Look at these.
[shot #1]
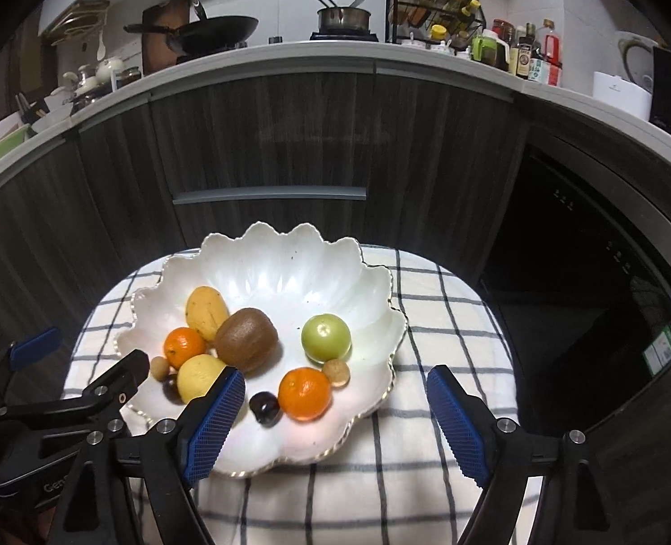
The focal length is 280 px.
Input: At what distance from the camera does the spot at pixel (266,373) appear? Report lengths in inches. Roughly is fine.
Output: Roughly 10 inches from the viewpoint.
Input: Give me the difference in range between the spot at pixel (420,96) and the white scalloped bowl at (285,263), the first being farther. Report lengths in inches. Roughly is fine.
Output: It's 7 inches farther away.
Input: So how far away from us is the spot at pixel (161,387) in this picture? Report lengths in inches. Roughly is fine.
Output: That's 9 inches.
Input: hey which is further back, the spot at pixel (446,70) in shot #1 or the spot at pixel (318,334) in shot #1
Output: That would be the spot at pixel (446,70) in shot #1.
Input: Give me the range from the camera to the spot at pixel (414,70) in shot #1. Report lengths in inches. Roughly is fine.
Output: The depth is 19 inches.
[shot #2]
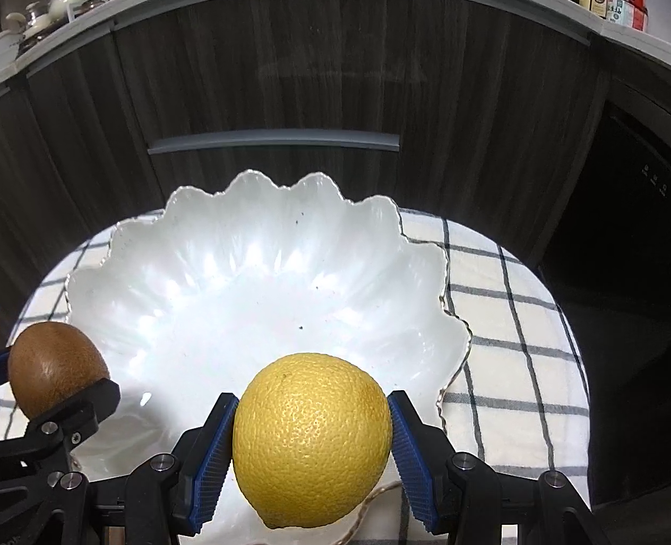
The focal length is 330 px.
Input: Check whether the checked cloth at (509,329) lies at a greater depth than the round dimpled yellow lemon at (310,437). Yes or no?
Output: yes
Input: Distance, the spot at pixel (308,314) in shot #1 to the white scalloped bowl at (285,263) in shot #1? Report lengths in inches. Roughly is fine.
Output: roughly 3 inches
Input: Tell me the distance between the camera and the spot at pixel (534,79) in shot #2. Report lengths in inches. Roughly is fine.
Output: The spot at pixel (534,79) in shot #2 sits about 18 inches away.
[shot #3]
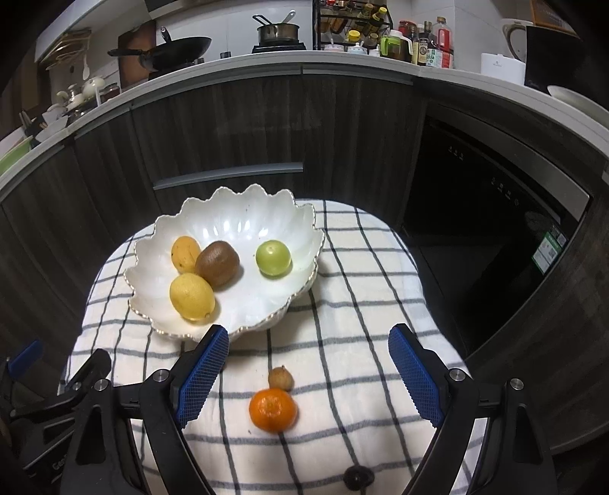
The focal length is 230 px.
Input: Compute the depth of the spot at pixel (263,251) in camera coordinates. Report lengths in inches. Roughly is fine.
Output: The spot at pixel (263,251) sits about 12 inches away.
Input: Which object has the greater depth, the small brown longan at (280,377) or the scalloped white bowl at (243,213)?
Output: Farther: the scalloped white bowl
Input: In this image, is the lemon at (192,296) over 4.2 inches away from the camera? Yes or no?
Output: yes
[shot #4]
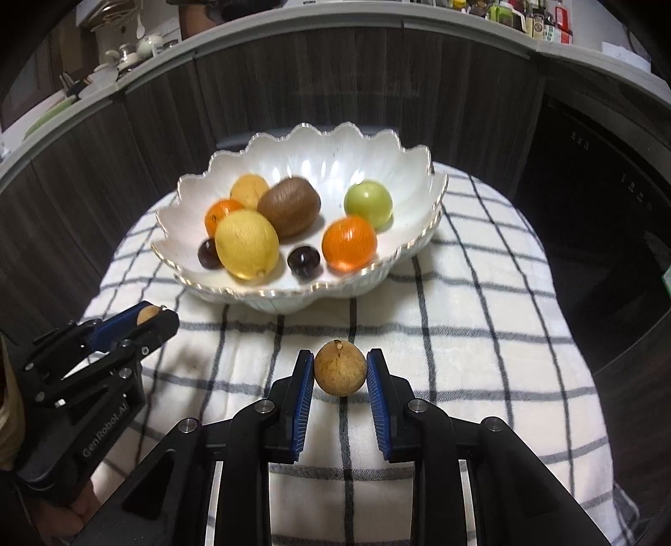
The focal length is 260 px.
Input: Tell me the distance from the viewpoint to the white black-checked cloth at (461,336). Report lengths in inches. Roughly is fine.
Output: 7 inches.
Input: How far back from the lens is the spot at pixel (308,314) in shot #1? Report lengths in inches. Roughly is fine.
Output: Approximately 12 inches.
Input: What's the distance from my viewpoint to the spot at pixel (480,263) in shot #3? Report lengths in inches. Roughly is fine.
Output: Estimated at 18 inches.
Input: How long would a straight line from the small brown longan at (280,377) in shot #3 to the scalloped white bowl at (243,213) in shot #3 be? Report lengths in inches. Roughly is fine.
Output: Roughly 11 inches in a straight line.
